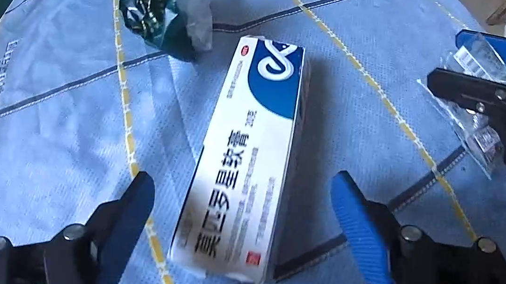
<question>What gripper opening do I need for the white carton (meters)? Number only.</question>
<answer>0.041</answer>
